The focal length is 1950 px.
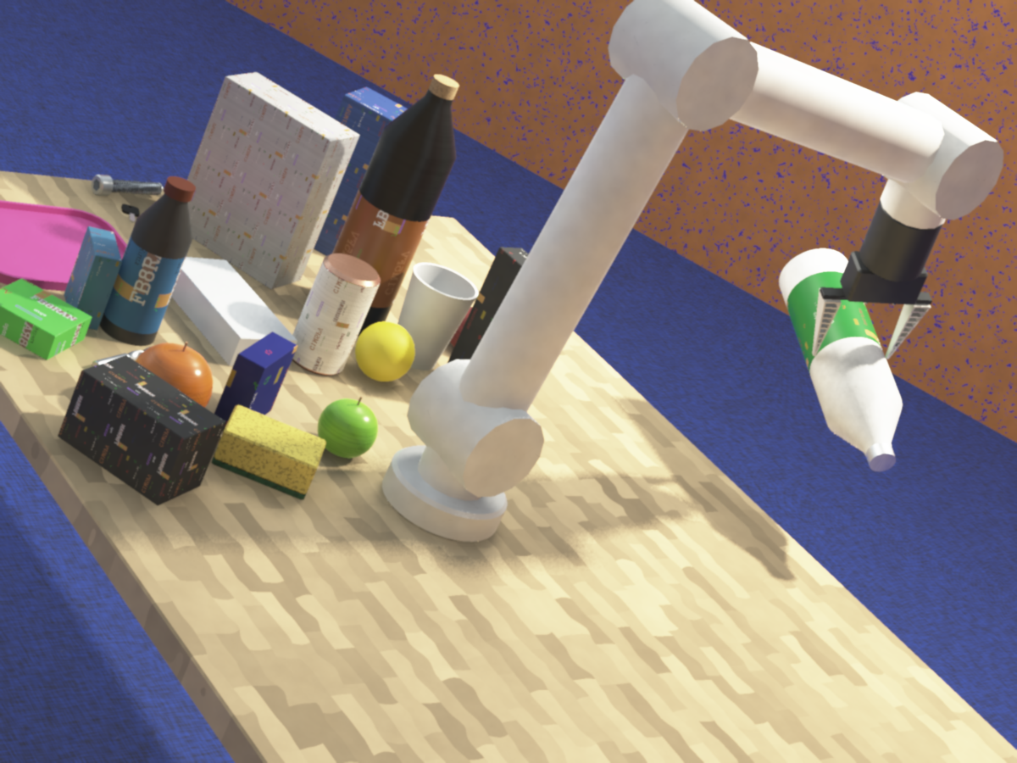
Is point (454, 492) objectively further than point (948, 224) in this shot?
No

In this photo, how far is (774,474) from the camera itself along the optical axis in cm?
431.8

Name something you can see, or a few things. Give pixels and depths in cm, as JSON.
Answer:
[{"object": "bottle", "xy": [843, 359], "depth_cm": 222.9}]

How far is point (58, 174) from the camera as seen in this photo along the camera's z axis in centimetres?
415.4

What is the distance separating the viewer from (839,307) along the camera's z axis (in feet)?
7.50

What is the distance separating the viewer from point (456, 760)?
162.5 cm

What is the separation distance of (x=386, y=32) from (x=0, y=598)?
3.02m

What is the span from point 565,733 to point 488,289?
63.5cm

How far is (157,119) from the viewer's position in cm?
465.7

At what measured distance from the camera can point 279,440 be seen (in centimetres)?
189.1

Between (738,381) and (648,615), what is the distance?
2786 millimetres

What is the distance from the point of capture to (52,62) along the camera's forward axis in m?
4.70

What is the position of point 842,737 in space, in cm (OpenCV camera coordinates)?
(32.8, 35.0, 191.7)

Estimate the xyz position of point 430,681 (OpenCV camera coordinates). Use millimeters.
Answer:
(-68, 263, 1712)

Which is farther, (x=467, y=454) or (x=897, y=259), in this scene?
(x=897, y=259)

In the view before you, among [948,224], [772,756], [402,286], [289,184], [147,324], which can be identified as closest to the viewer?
[772,756]

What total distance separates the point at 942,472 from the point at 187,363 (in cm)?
317.9

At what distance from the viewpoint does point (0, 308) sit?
75.65 inches
